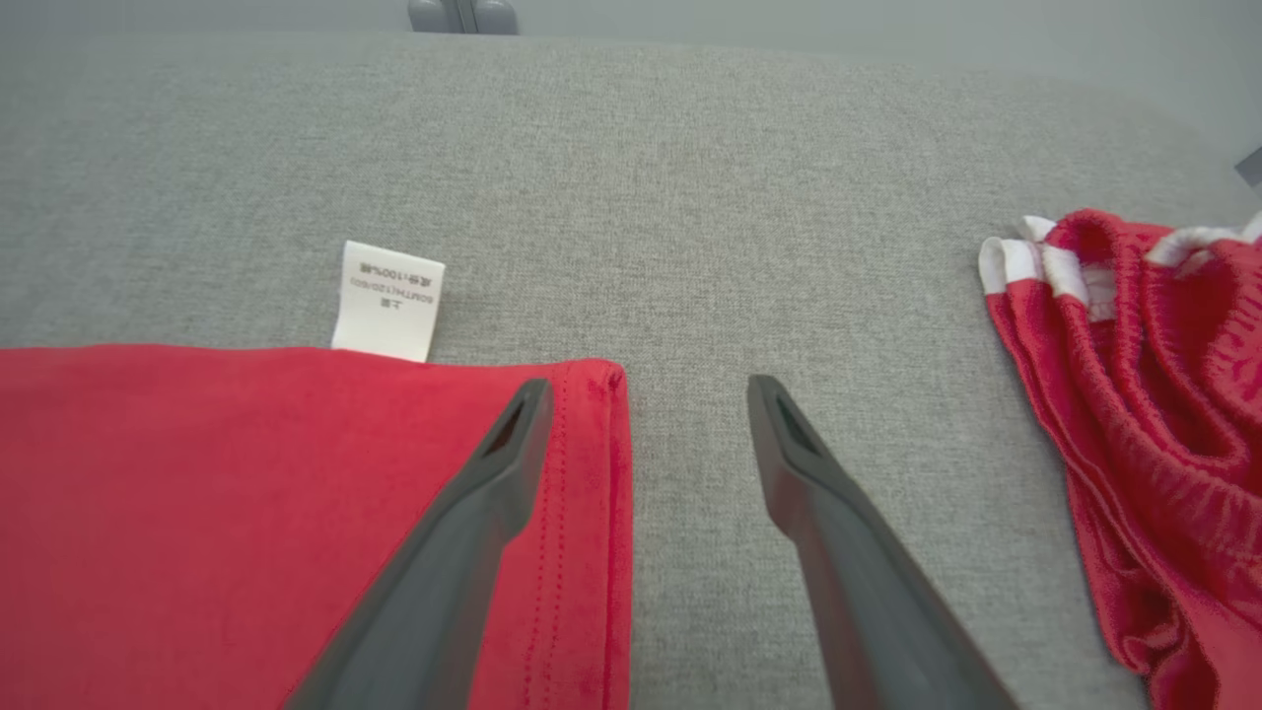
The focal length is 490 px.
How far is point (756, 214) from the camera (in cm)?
18.5
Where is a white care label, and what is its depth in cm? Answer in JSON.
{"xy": [391, 282], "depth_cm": 13.9}
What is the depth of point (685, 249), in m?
0.175
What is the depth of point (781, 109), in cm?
22.1
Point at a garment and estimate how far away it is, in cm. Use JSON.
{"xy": [1124, 299], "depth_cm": 14.4}
